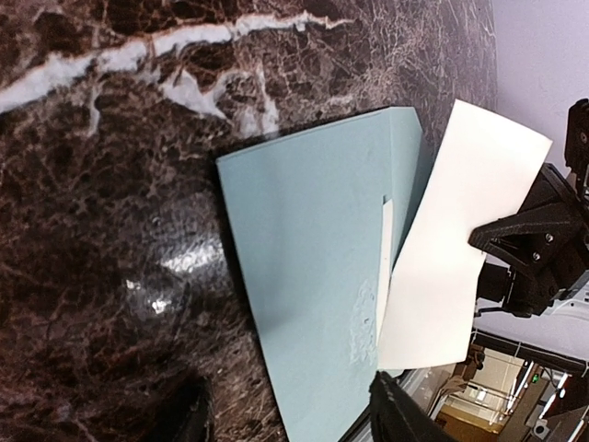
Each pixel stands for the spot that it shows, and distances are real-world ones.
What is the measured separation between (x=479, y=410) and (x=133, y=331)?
5.305 meters

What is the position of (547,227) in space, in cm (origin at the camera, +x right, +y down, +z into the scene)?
(17.9, 0.4, 16.6)

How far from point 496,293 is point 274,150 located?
50.7 centimetres

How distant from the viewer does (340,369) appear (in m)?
0.159

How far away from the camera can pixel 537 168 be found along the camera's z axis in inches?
5.96

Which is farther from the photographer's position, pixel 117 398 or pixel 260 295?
pixel 260 295

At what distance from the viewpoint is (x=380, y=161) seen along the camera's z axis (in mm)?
149

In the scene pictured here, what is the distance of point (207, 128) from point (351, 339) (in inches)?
5.08

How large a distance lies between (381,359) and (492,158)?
0.152m

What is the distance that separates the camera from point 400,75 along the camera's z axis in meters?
0.157

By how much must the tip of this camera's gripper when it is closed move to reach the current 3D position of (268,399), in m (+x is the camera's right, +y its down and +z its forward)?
(-0.011, 0.024, 0.031)

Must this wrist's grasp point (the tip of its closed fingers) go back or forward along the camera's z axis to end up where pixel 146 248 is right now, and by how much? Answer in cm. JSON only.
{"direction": "back", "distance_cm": 1.8}

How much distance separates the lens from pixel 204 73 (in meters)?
0.075

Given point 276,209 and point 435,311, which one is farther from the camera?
point 435,311

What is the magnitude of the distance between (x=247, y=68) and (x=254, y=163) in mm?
29

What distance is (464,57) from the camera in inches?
10.39

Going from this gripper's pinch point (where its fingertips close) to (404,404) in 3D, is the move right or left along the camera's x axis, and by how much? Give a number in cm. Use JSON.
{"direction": "right", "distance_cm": 2.8}

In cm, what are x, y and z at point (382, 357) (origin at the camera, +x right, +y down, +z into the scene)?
(6.8, 9.6, 20.3)

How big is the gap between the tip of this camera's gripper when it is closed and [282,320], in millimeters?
29

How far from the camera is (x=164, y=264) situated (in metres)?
0.078

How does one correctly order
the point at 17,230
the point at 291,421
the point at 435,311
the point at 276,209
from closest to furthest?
the point at 17,230 → the point at 276,209 → the point at 291,421 → the point at 435,311

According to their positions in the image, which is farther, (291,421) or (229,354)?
(291,421)

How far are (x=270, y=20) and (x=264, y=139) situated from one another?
0.129 ft

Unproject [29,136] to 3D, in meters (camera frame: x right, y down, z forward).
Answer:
(-0.052, -0.017, 0.048)

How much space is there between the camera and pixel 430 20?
18.3 centimetres

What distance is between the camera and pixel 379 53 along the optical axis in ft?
0.449

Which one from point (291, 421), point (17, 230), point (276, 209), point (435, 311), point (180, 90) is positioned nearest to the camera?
point (17, 230)
